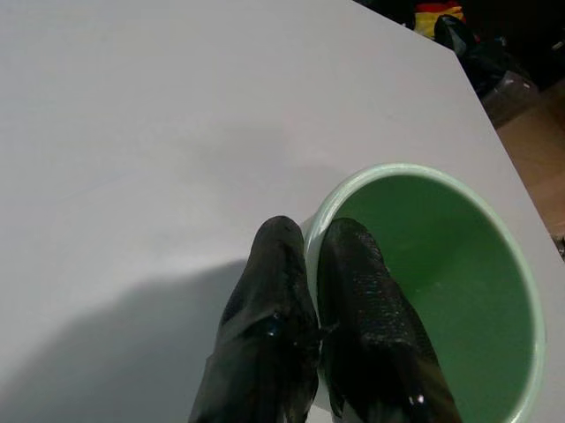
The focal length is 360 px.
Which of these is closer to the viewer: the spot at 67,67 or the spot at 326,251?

spot at 326,251

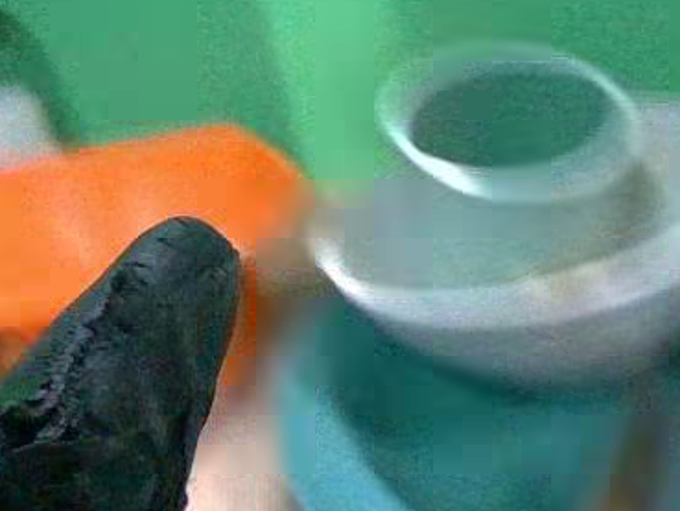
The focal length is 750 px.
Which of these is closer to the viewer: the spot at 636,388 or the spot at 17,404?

spot at 17,404

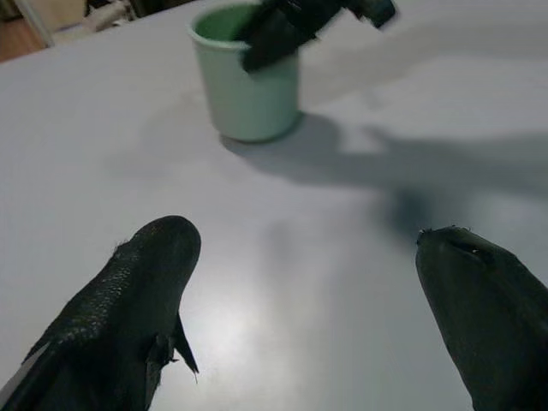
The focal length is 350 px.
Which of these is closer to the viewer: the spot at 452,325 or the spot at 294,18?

spot at 452,325

